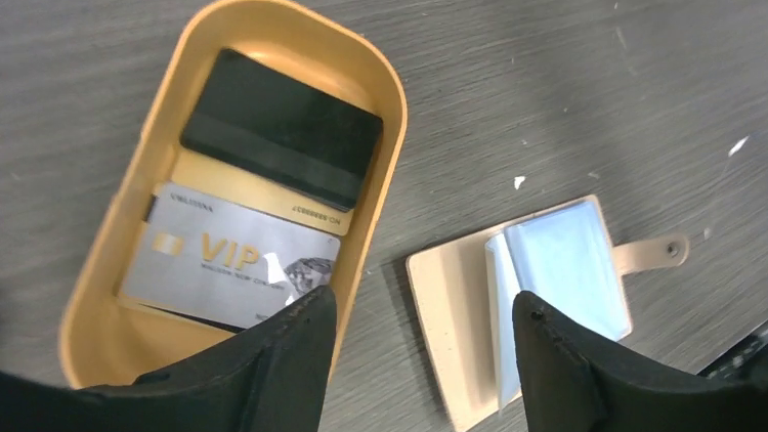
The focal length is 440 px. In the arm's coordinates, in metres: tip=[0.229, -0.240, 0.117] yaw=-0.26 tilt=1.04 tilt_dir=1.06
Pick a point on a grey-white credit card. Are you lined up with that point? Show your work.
Grey-white credit card: at (226, 263)
Going straight down, the gripper lands at: (352, 298)
Error right in the picture ≈ -0.063 m
Error up in the picture ≈ 0.016 m
Picture right, in the arm's axes = (cos(yaw), sin(yaw)) = (cos(-0.26), sin(-0.26)) = (0.966, -0.257)
Picture up, in the arm's axes = (-sin(yaw), cos(yaw)) = (0.257, 0.966)
Move = error right · picture right + error up · picture up = -0.063 · (0.966, -0.257) + 0.016 · (0.257, 0.966) = (-0.057, 0.032) m
Goal = tip + move = (0.229, -0.240) + (-0.057, 0.032) = (0.172, -0.208) m
Distance to move = √((-0.057)² + 0.032²) = 0.065 m
Lined up (within 0.02 m)? 0.065 ≥ 0.02, so no
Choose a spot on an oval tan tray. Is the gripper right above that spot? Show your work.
Oval tan tray: at (121, 342)
Going straight down, the gripper lands at: (352, 298)
Error right in the picture ≈ -0.105 m
Error up in the picture ≈ -0.020 m
Picture right, in the arm's axes = (cos(yaw), sin(yaw)) = (cos(-0.26), sin(-0.26)) = (0.966, -0.257)
Picture up, in the arm's axes = (-sin(yaw), cos(yaw)) = (0.257, 0.966)
Move = error right · picture right + error up · picture up = -0.105 · (0.966, -0.257) + (-0.020) · (0.257, 0.966) = (-0.107, 0.008) m
Goal = tip + move = (0.229, -0.240) + (-0.107, 0.008) = (0.122, -0.232) m
Distance to move = √((-0.107)² + 0.008²) = 0.107 m
Lined up (within 0.02 m)? 0.107 ≥ 0.02, so no
